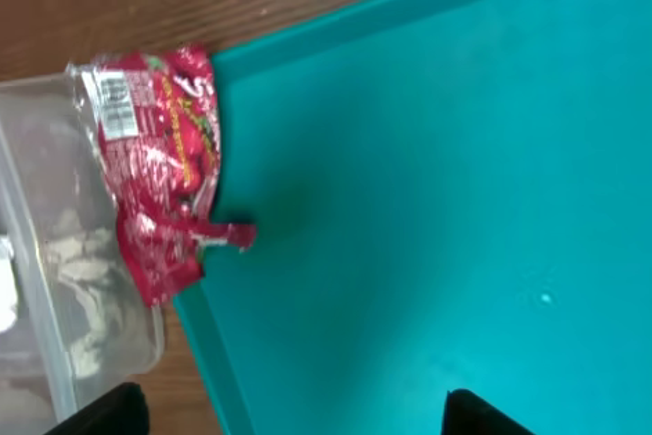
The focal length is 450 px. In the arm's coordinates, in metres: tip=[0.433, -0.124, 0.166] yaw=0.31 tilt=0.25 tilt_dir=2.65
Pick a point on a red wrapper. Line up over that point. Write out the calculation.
Red wrapper: at (146, 94)
Where the gripper would land: (346, 228)
Offset right in the image ≈ -0.099 m
Offset up in the image ≈ 0.071 m
Image right, in the arm's axes = (cos(yaw), sin(yaw)) = (cos(0.31), sin(0.31)) = (0.952, 0.305)
Image up, in the arm's axes = (-sin(yaw), cos(yaw)) = (-0.305, 0.952)
Move = offset right × image right + offset up × image up = -0.099 × (0.952, 0.305) + 0.071 × (-0.305, 0.952) = (-0.116, 0.037) m
Goal = tip + move = (0.433, -0.124) + (-0.116, 0.037) = (0.317, -0.087) m
Length of the move = √((-0.116)² + 0.037²) = 0.122 m
Lined up already (within 0.02 m)? 0.122 ≥ 0.02, so no
